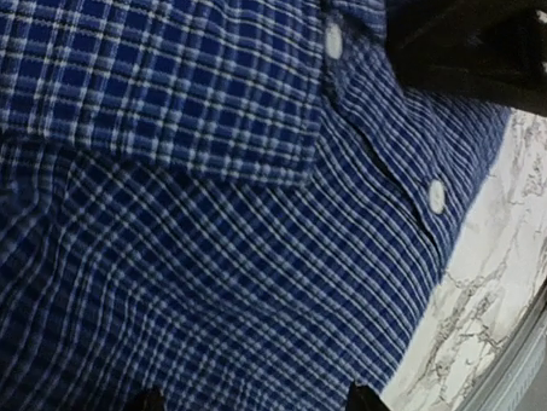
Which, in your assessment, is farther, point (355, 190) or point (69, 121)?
point (355, 190)

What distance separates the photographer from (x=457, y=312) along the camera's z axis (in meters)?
0.25

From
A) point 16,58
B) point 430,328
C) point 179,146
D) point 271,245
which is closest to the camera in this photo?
point 16,58

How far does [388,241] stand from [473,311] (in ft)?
0.60

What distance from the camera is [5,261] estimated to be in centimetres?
8.1

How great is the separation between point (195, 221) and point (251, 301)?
31 millimetres

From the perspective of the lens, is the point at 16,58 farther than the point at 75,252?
No

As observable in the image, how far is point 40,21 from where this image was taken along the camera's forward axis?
0.07 meters

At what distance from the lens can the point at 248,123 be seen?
0.325 feet

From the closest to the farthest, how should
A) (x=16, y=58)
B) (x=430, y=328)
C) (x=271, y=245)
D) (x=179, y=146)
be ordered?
(x=16, y=58) < (x=179, y=146) < (x=271, y=245) < (x=430, y=328)

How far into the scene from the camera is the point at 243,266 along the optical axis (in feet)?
0.38

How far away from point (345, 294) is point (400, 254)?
0.086ft

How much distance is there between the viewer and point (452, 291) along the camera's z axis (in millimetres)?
247

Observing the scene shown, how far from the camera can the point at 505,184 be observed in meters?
0.29

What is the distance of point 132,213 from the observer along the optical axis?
3.98 inches

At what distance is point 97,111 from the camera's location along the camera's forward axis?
8.3 cm

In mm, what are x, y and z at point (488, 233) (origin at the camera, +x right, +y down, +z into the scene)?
(160, 22, 275)

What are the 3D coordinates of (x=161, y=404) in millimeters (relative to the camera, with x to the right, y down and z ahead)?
(-27, 50, 91)

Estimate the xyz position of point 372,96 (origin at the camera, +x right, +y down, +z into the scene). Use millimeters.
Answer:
(35, -38, 135)

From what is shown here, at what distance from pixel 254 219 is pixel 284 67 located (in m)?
0.04

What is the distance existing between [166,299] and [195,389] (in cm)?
3.1

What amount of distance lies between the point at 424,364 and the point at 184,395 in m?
0.18
